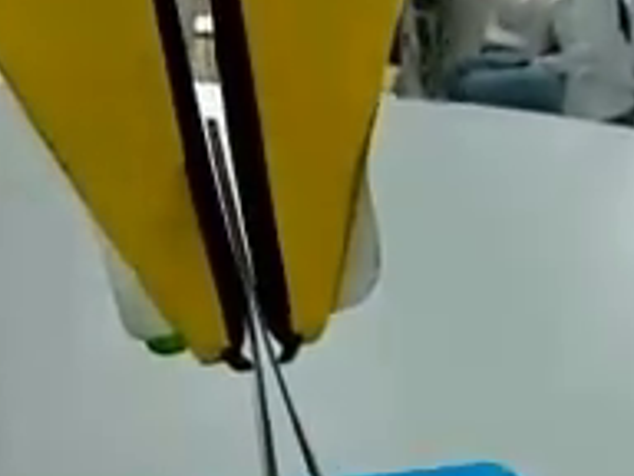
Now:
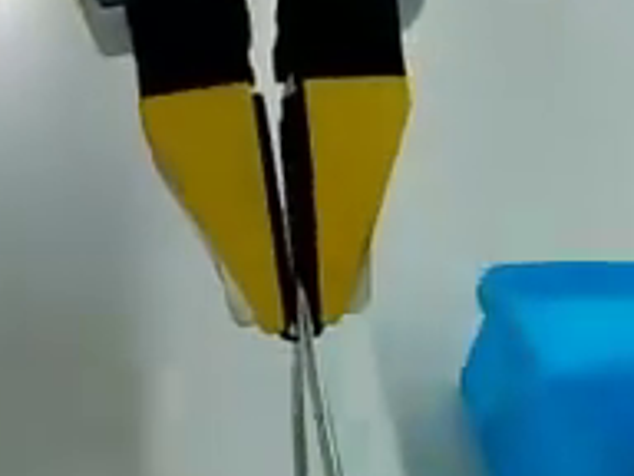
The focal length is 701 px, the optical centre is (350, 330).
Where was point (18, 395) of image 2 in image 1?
out of view
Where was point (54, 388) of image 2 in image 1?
out of view
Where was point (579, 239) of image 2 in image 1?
[361, 426]
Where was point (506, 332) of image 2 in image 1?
out of view
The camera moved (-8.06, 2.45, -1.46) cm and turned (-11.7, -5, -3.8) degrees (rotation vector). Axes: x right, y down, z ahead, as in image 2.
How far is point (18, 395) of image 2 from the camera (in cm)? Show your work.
In image 1: out of view, so can't triangulate
Estimated depth ≈ 22.1 cm
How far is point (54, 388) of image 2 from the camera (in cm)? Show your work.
In image 1: out of view, so can't triangulate
Estimated depth ≈ 22.6 cm
